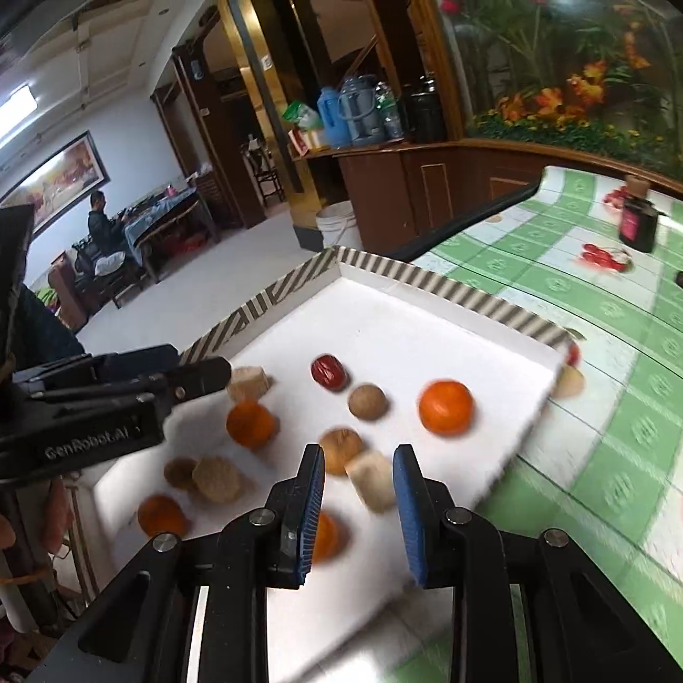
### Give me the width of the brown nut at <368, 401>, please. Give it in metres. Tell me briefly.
0.02 metres or so.

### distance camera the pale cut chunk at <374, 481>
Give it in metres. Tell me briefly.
0.15 metres from the camera.

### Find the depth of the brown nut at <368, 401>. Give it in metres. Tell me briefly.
About 0.19 metres from the camera.

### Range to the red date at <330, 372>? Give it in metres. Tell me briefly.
About 0.22 metres.

